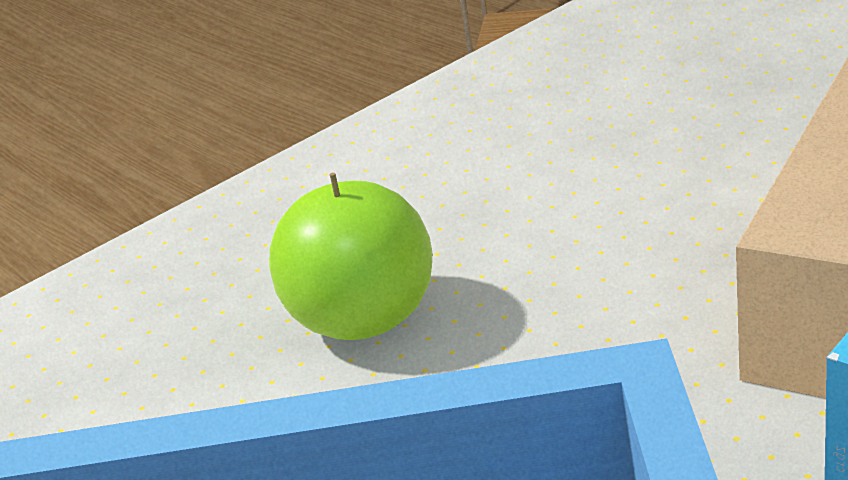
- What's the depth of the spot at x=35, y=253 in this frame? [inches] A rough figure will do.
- 75 inches
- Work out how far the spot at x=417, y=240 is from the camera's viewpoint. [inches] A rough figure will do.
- 21 inches
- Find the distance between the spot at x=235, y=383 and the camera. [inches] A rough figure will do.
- 21 inches
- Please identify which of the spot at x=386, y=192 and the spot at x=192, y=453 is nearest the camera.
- the spot at x=192, y=453
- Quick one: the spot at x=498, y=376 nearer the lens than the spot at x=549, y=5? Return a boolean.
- true
